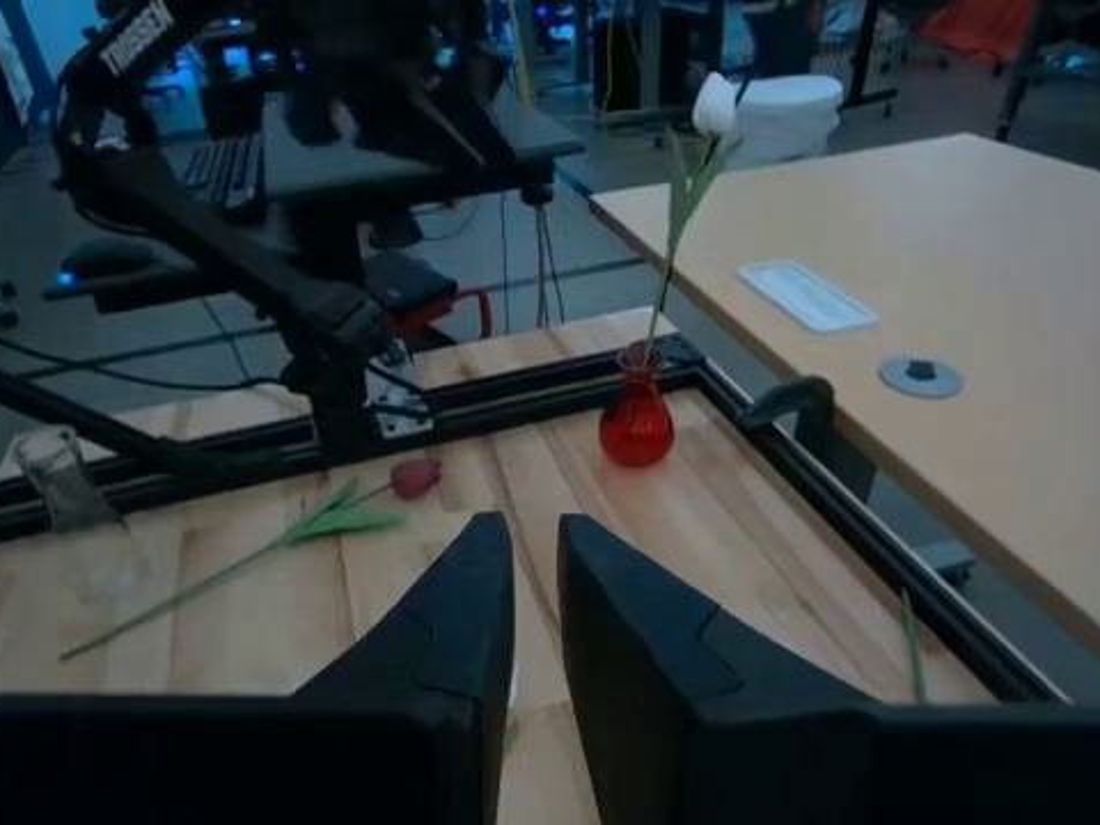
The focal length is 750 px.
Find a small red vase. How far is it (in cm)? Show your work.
Position in the image: (635, 425)
Edge pixels: (635, 344), (635, 466)
Size in the image = 466 − 344 = 122 px
Actual size ≈ 10.9 cm
Distance = focal length × actual size ÷ size in the image = 750 × 10.9 ÷ 122 = 67.0 cm
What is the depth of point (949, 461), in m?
0.64
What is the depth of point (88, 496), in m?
0.58
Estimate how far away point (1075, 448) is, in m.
0.64
